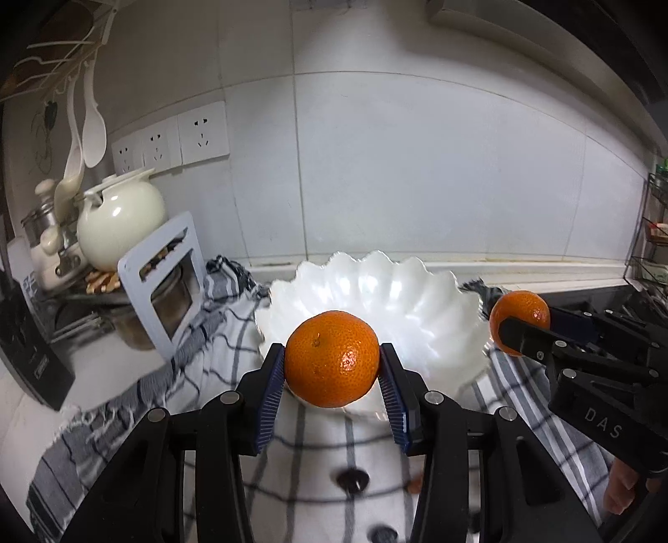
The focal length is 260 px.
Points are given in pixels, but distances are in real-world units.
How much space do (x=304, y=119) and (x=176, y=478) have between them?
39.5 cm

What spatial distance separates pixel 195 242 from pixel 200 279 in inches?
2.50

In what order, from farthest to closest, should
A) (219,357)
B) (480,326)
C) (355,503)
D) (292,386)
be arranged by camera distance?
(219,357), (480,326), (355,503), (292,386)

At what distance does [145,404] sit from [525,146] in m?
0.701

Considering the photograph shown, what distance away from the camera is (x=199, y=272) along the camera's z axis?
0.398m

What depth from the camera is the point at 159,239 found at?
0.916 feet

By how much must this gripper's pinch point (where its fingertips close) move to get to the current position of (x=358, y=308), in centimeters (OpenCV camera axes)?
(4.2, 0.2, 25.4)

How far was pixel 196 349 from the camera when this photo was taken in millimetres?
311

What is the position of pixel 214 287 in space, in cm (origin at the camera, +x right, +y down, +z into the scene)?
(-18.9, 0.7, 38.8)

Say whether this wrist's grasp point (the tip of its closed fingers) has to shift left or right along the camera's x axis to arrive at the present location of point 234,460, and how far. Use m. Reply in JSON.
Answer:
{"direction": "left", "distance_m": 0.025}

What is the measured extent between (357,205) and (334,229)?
5.5cm

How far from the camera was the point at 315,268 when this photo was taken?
1.265 feet

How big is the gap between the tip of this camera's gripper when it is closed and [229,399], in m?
0.066

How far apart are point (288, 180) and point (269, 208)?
0.182 feet

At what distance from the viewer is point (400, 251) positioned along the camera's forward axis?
43.0cm

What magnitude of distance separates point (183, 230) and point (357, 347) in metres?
0.366

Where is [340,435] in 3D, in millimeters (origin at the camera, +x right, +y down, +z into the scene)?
(10, 154, 228)

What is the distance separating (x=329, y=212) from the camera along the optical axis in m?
0.394

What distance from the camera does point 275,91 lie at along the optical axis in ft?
0.941

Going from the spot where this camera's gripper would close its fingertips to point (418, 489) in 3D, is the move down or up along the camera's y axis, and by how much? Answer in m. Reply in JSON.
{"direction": "down", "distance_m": 0.148}

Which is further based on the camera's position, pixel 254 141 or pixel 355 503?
pixel 254 141

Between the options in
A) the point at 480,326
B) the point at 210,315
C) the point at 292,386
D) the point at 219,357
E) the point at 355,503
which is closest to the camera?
the point at 292,386

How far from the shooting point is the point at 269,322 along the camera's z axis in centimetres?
29.8

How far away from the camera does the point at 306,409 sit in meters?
0.258

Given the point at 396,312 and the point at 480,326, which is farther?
the point at 396,312

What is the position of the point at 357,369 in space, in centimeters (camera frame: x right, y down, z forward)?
(1.1, 3.5, 10.1)

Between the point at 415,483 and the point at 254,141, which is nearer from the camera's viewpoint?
the point at 415,483
